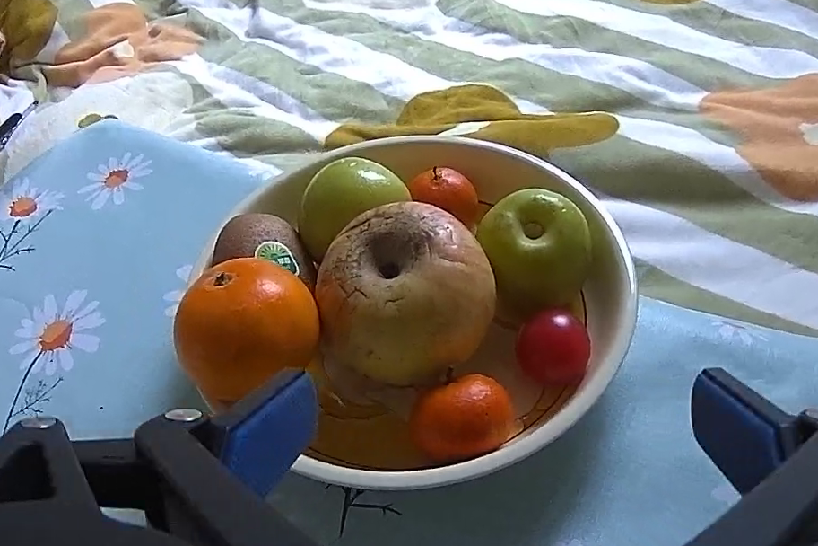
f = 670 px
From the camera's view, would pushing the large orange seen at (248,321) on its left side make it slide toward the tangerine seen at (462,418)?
yes

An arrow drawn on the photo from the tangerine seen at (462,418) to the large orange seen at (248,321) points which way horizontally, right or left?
left

